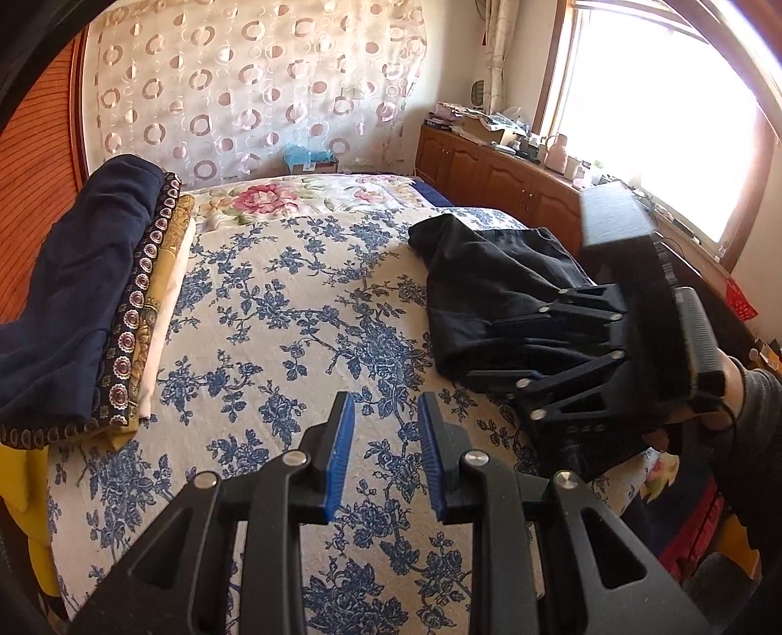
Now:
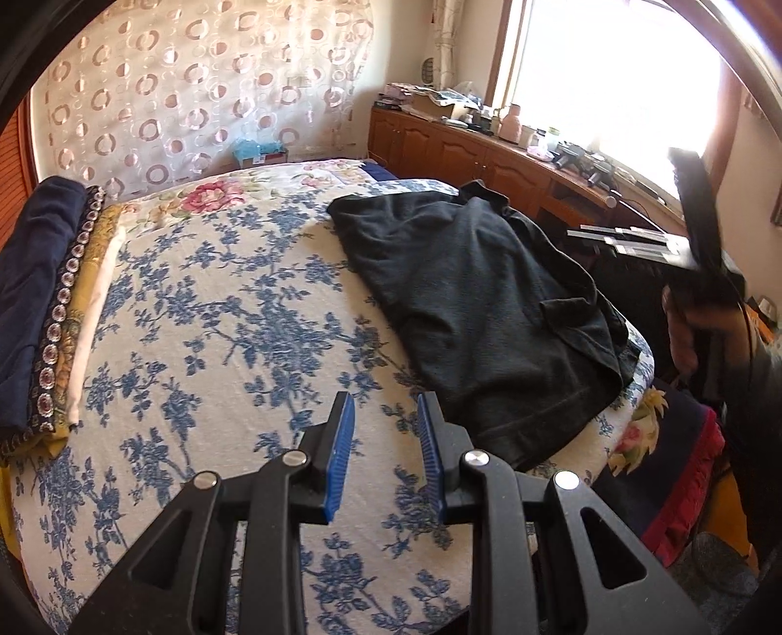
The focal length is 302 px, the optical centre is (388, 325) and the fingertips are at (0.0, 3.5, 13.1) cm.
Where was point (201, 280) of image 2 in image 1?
[291, 285]
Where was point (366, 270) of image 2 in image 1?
[445, 295]
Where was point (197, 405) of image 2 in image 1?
[301, 410]
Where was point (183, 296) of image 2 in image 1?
[273, 299]
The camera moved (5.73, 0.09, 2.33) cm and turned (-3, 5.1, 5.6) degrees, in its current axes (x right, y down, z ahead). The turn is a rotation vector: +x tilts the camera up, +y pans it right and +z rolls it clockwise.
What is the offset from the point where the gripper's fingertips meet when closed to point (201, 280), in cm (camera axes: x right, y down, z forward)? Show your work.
Match in image 1: (291, 285)
Lens distortion: too large to triangulate
Depth by eye: about 25.0 cm
Right of the camera: about -18.1 cm
Down from the camera: about -4.3 cm
From the fingertips = (right, down, depth) - fingertips = (-18.1, -4.3, 25.0) - (0.0, 3.5, 13.1) = (-18.1, -7.8, 11.9) cm
Would the fingertips close on that exact spot? no
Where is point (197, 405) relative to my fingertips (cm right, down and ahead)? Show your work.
Match in image 1: (301, 410)
Lens distortion: too large to triangulate
Depth by eye: about 16.8 cm
Right of the camera: about -12.8 cm
Down from the camera: about 5.4 cm
From the fingertips = (right, down, depth) - fingertips = (-12.8, 5.4, 16.8) - (0.0, 3.5, 13.1) = (-12.8, 1.9, 3.7) cm
Would the fingertips close on that exact spot? no
